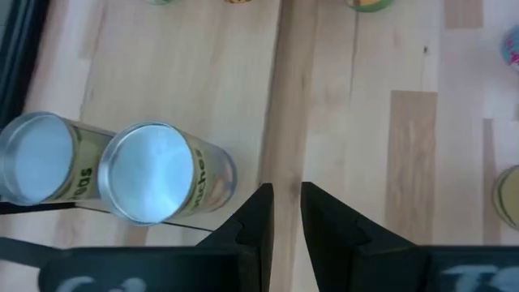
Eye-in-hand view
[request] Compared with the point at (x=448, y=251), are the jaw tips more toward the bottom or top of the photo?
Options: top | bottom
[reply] top
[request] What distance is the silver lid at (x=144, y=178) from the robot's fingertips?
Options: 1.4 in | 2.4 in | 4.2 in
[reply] 4.2 in
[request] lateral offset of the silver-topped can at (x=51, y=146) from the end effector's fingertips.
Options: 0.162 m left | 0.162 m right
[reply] 0.162 m left
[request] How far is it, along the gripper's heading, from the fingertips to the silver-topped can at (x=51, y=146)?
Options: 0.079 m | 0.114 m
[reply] 0.079 m
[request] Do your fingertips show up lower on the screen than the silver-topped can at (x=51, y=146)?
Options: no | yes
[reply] yes
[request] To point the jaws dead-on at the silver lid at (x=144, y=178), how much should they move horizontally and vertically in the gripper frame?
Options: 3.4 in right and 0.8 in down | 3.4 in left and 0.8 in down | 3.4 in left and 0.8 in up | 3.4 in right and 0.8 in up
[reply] 3.4 in left and 0.8 in down
